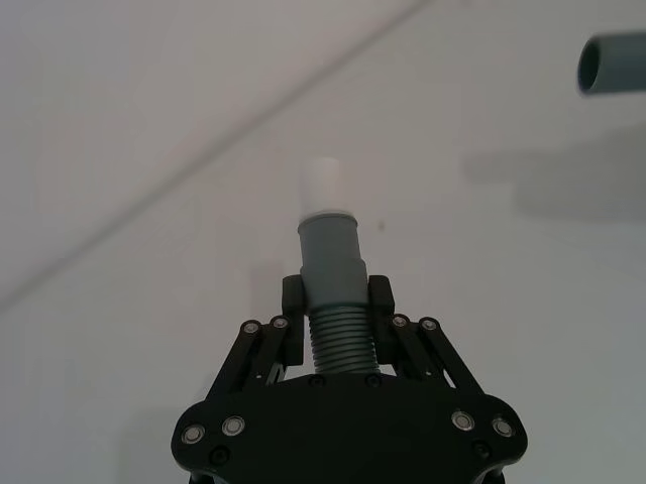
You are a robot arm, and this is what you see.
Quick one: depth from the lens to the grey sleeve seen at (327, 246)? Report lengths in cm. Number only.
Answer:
17.1
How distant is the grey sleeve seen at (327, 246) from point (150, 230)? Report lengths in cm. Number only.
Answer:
24.0
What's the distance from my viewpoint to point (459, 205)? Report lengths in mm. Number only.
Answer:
318
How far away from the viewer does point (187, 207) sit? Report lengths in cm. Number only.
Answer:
36.4
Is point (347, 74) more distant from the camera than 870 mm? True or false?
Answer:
false
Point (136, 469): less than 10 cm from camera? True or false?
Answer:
false
